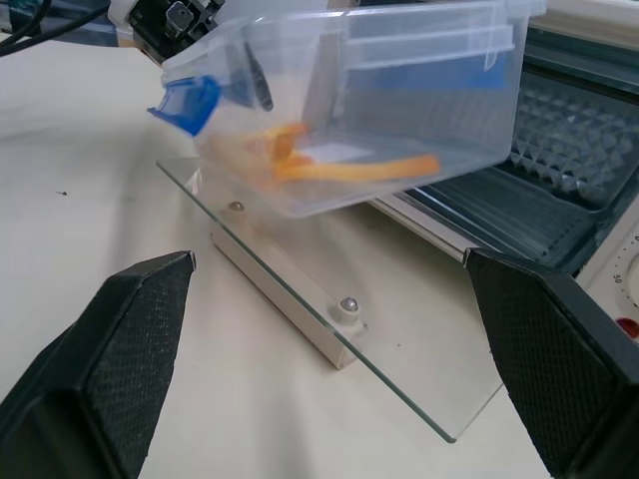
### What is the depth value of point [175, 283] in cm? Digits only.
8.9

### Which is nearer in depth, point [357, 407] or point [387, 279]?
point [357, 407]

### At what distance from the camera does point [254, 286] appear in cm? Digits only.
24.3

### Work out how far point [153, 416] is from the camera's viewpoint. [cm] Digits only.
7.4

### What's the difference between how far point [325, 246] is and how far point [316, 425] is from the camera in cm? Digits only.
12.3

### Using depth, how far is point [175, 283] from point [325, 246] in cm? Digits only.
21.0

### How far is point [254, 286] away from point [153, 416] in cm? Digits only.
17.0

